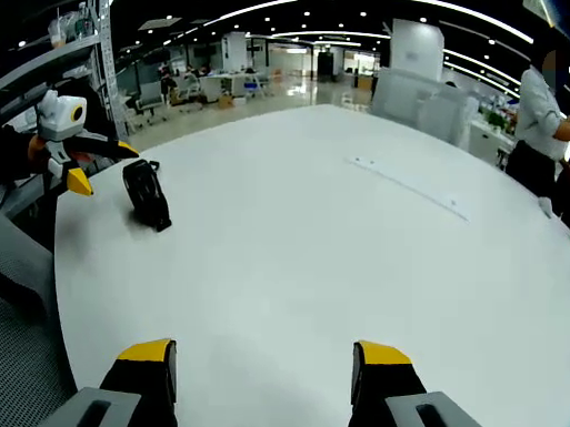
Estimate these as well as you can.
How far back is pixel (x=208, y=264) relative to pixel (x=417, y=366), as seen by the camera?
89 mm
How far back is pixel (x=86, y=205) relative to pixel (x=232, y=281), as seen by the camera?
104 mm
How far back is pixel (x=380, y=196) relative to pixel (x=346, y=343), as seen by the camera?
173 mm
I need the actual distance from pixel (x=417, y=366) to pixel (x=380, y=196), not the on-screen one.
256 mm
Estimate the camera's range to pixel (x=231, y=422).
120 mm
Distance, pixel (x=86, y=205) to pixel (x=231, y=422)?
437 mm
